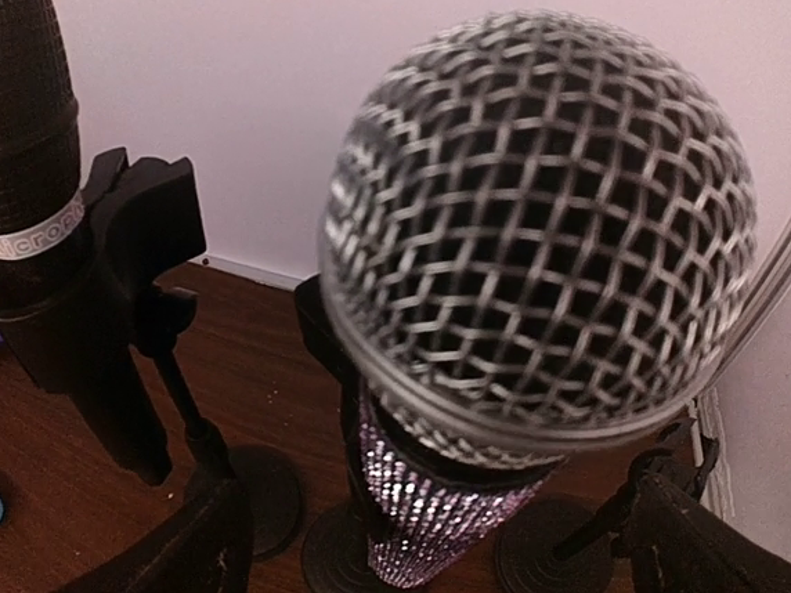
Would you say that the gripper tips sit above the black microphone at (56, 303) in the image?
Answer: No.
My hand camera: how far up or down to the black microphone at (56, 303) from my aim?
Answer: Up 1.3 inches.
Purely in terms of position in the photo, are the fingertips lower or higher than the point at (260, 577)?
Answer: Higher.
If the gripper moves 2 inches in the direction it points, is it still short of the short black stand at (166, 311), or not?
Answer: Yes.
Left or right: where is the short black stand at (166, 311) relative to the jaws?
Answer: Left.
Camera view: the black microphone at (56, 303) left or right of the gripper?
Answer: Left.
